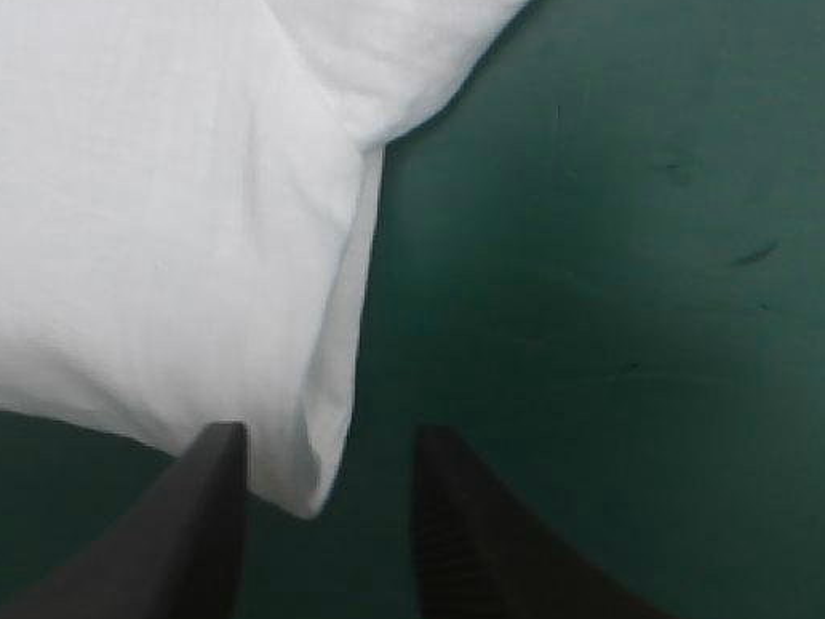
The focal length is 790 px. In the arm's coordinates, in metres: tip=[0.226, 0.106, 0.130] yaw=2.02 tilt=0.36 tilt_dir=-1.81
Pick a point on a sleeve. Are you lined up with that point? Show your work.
Sleeve: at (390, 10)
Going straight down, the gripper lands at: (394, 389)
Gap right in the picture ≈ 0.001 m
Gap up in the picture ≈ 0.077 m
Picture right, in the arm's axes = (cos(yaw), sin(yaw)) = (cos(2.02), sin(2.02)) = (-0.434, 0.901)
Picture up, in the arm's axes = (-sin(yaw), cos(yaw)) = (-0.901, -0.434)
Move = gap right × picture right + gap up × picture up = 0.001 × (-0.434, 0.901) + 0.077 × (-0.901, -0.434) = (-0.070, -0.033) m
Goal = tip + move = (0.226, 0.106) + (-0.070, -0.033) = (0.156, 0.073) m
Distance to move = √((-0.070)² + (-0.033)²) = 0.077 m
Lined up (within 0.02 m)? 0.077 ≥ 0.02, so no
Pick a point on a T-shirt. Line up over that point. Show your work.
T-shirt: at (99, 141)
Going straight down, the gripper lands at: (394, 389)
Gap right in the picture ≈ -0.067 m
Gap up in the picture ≈ 0.053 m
Picture right, in the arm's axes = (cos(yaw), sin(yaw)) = (cos(2.02), sin(2.02)) = (-0.434, 0.901)
Picture up, in the arm's axes = (-sin(yaw), cos(yaw)) = (-0.901, -0.434)
Move = gap right × picture right + gap up × picture up = -0.067 × (-0.434, 0.901) + 0.053 × (-0.901, -0.434) = (-0.019, -0.083) m
Goal = tip + move = (0.226, 0.106) + (-0.019, -0.083) = (0.207, 0.023) m
Distance to move = √((-0.019)² + (-0.083)²) = 0.085 m
Lined up to begin with (within 0.02 m)? 0.085 ≥ 0.02, so no
